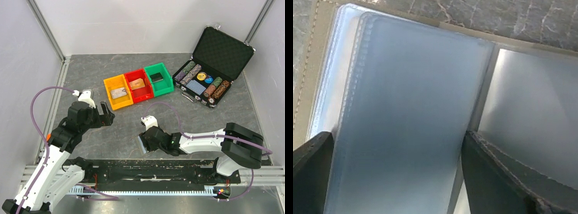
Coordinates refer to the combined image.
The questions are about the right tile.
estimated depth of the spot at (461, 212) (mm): 152
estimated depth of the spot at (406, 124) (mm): 131
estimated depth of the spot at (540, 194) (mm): 80
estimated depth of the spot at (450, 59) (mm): 132
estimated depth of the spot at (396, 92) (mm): 126
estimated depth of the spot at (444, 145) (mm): 140
